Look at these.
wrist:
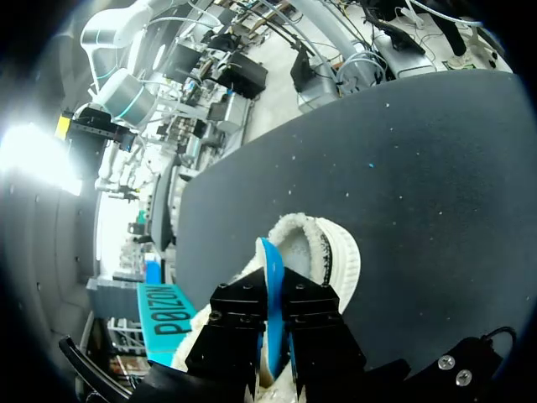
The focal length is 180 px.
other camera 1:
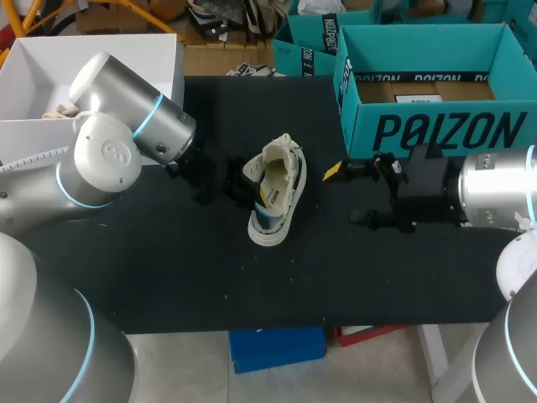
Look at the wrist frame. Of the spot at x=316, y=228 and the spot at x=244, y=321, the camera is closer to the spot at x=244, y=321.
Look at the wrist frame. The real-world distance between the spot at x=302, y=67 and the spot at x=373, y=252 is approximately 100 centimeters.
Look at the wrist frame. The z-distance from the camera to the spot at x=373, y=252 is 13 centimeters.
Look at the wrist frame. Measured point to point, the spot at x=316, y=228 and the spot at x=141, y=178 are 448 centimeters apart.
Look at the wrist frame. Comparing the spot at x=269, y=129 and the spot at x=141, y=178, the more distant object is the spot at x=141, y=178.
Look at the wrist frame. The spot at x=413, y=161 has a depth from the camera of 11 centimeters.
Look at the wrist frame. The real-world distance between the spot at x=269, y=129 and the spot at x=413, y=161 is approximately 159 centimeters.
